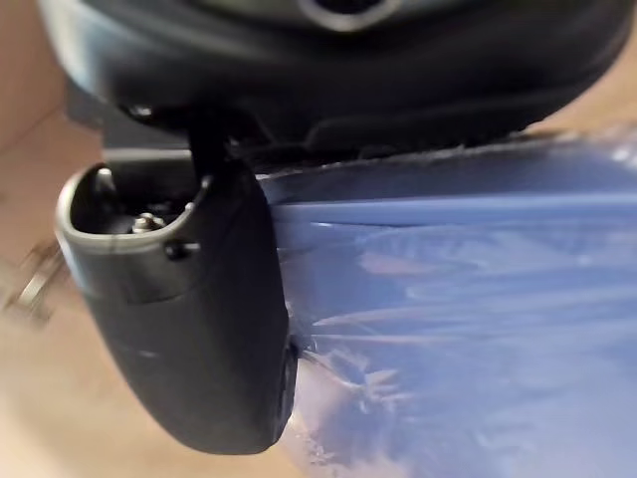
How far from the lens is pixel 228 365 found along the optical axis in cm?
6.5

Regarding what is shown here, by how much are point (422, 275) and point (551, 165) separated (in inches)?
1.39

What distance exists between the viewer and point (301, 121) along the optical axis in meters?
0.054

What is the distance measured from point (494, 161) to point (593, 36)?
0.085ft

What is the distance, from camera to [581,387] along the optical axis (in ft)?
0.265

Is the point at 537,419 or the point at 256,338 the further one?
the point at 537,419

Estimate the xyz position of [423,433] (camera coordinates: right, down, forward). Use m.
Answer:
(0.037, 0.071, 0.112)

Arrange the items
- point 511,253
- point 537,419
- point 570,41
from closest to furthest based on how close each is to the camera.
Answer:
1. point 570,41
2. point 511,253
3. point 537,419

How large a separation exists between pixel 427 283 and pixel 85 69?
78 millimetres

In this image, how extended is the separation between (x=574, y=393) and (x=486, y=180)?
0.068m

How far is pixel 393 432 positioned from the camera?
0.117m

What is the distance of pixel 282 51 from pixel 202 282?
39 millimetres

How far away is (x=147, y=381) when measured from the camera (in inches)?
2.56

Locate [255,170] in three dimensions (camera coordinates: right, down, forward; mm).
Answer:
(-17, -18, 76)

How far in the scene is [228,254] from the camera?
5.7 centimetres

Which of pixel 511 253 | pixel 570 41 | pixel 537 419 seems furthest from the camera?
pixel 537 419

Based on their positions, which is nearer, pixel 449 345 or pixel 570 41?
pixel 570 41

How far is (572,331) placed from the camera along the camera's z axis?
0.073 meters

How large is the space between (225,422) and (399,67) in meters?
0.083

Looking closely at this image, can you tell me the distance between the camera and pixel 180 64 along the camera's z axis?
4.0 cm

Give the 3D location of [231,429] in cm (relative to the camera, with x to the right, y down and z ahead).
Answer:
(-2.3, 4.6, 7.5)

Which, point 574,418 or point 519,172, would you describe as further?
point 574,418

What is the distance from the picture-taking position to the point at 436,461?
0.115 metres
